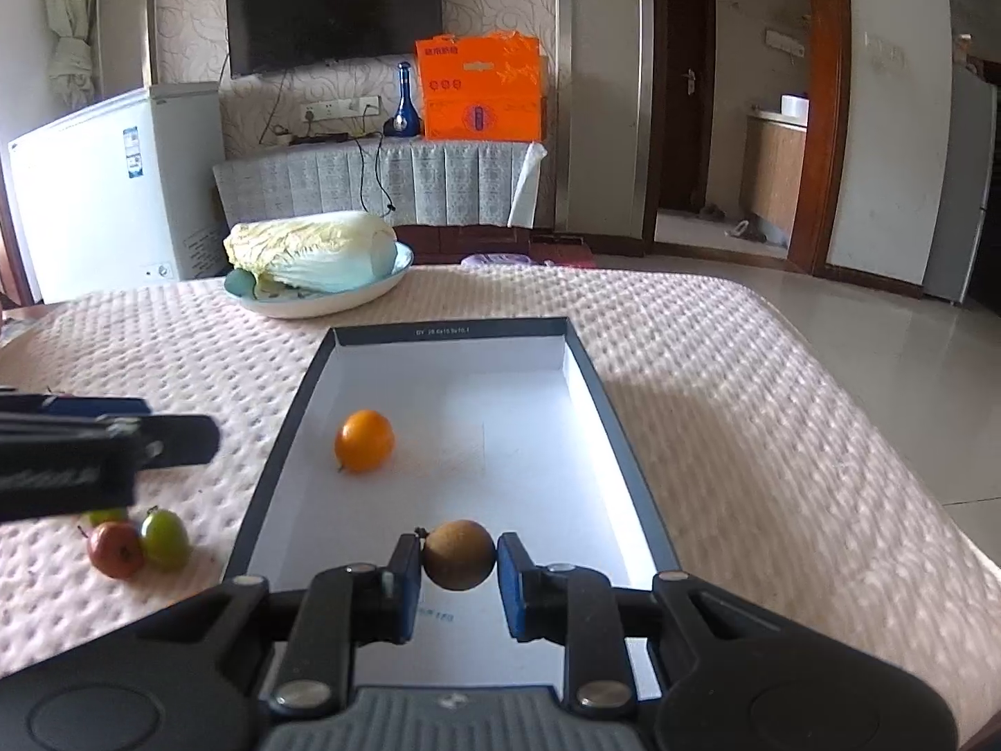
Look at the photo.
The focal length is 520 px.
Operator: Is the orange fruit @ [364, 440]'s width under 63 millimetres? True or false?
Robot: True.
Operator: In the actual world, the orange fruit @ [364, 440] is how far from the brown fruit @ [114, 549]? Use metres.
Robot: It comes to 0.150 metres.
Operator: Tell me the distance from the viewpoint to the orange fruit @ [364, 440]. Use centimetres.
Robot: Maybe 27.9 centimetres.
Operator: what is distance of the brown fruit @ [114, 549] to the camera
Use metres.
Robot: Roughly 0.215 metres.
